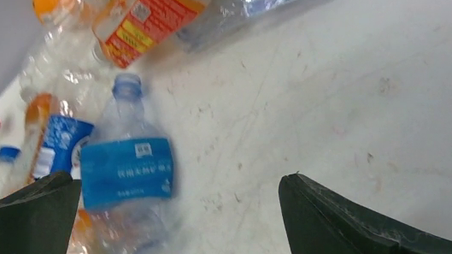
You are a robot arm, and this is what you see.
Question: Tell me which way the blue bottle near (126, 159) should move sideways to be centred in the frame.
Answer: right

Question: With the blue bottle near (126, 159) as the fixed target, is the orange juice bottle near (161, 3) moved down or up in the image?
Answer: down

Question: Would advancing the gripper 0.3 metres along its pointing direction leave the fingertips short of the point level with the orange juice bottle near (161, 3)?
Answer: no

Question: which way do i move the gripper sideways to line up with the orange juice bottle near (161, 3)?
Answer: left

